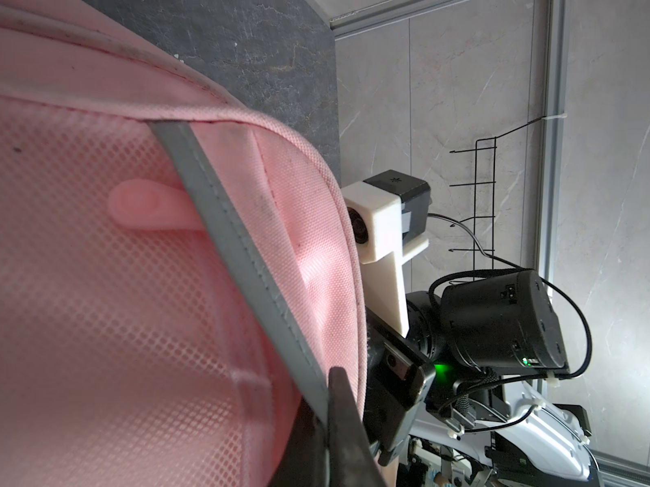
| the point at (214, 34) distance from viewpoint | 34.6 centimeters |
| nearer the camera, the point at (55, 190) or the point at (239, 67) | the point at (55, 190) |
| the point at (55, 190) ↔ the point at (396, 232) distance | 12.2 centimeters |
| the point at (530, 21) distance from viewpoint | 54.7 centimeters |
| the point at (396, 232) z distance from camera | 13.5 centimeters |
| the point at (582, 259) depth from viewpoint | 58.8 centimeters |
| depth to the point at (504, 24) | 56.7 centimeters |
